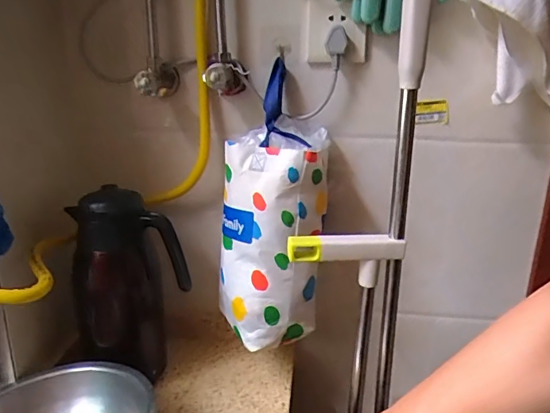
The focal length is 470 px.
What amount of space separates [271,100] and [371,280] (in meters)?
0.284

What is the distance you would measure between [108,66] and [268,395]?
66.1 centimetres

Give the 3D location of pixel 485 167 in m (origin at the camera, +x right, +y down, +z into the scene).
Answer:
(0.315, -0.058, 0.705)

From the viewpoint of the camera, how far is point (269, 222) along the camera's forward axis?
0.623 m

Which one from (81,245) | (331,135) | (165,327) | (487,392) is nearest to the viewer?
(487,392)

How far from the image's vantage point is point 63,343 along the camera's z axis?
0.717m

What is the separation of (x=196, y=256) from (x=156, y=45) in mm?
414

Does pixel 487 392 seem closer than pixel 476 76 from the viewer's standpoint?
Yes

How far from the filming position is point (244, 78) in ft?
2.186

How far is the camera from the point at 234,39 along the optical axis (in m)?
0.787

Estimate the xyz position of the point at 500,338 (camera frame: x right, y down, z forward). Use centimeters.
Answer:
(18.1, 10.7, 37.8)

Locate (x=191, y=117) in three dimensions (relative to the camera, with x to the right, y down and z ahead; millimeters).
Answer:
(-128, -138, 723)

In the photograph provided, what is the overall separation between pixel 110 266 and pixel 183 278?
10.0cm

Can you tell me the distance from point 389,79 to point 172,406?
1.850ft

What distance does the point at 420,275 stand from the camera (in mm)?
761

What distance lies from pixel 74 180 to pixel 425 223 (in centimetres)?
57.4

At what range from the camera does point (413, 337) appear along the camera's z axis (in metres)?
0.778

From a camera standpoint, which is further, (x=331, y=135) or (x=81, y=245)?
(x=331, y=135)

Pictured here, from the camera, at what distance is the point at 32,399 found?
60.5 cm

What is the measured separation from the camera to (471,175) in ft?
2.332

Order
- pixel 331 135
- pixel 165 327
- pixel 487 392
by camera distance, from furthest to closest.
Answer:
pixel 165 327
pixel 331 135
pixel 487 392

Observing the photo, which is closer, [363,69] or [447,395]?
[447,395]

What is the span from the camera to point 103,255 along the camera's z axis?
2.031ft
